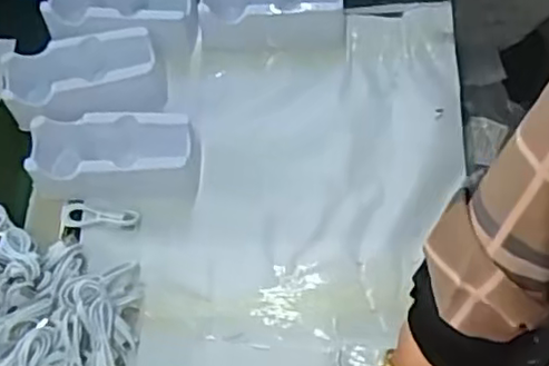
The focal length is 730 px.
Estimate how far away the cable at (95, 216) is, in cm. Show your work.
Endpoints: (60, 215), (140, 215)
Real size ≈ 7.9 cm
Apparent size = 140 − 60 = 80 px
Distance = focal length × real size / apparent size = 730 × 7.9 / 80 = 72.1 cm
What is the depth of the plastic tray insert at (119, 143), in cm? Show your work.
Endpoints: (30, 153), (192, 140)
Real size ≈ 16.1 cm
Apparent size = √((192 − 30)² + (153 − 140)²) = 163 px
Distance = focal length × real size / apparent size = 730 × 16.1 / 163 = 72.1 cm
